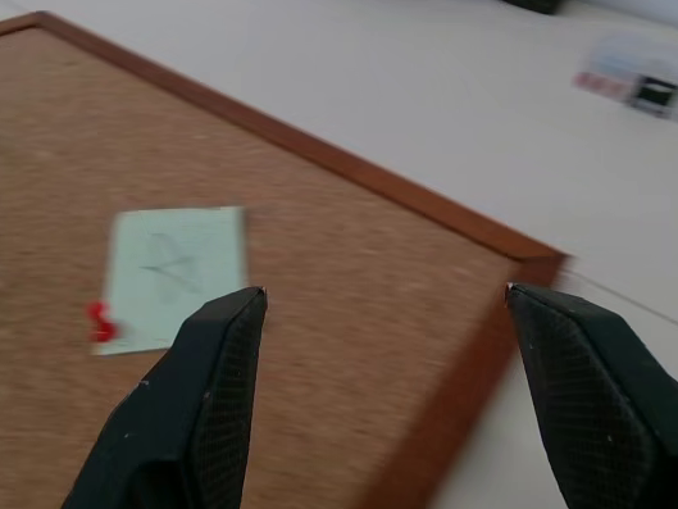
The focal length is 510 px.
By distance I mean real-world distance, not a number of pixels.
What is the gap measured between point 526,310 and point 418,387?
0.082 metres

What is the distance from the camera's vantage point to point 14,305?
181mm

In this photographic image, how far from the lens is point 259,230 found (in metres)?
0.220

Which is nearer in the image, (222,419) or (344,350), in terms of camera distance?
(222,419)

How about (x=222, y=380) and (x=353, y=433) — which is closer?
(x=222, y=380)

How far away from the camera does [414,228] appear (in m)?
0.229

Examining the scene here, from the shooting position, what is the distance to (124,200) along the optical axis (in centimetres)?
22.6

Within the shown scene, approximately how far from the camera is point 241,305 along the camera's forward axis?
0.287ft

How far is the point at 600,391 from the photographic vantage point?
0.069 metres

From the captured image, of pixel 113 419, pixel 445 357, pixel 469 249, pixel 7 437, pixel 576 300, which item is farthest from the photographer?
pixel 469 249

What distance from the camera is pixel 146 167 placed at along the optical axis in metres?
0.246

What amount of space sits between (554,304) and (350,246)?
13.6cm

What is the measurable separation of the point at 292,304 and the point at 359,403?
47 mm

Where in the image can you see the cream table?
(356, 64)

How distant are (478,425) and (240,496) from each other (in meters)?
0.105

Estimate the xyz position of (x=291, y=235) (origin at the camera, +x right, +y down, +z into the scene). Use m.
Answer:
(-0.021, -0.008, 0.219)

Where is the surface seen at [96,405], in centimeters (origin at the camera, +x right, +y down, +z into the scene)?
(-7.6, 4.7, 15.7)

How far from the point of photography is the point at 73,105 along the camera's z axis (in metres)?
0.280
